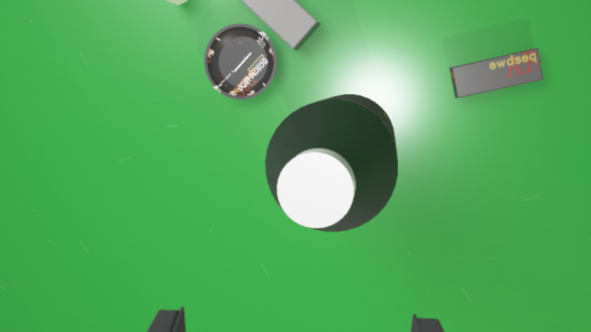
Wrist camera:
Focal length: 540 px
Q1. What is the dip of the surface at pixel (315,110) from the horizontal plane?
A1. 62 deg

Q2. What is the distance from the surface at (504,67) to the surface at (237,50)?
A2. 19 centimeters

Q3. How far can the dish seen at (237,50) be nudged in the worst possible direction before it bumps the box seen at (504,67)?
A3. 12 centimeters

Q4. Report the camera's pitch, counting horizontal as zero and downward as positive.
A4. 77 deg

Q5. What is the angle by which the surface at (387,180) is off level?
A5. 62 deg

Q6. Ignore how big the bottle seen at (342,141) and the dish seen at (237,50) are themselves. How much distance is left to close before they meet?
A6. 4 centimeters

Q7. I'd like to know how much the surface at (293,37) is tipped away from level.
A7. 0 deg

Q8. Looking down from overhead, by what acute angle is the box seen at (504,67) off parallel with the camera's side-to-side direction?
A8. 13 deg

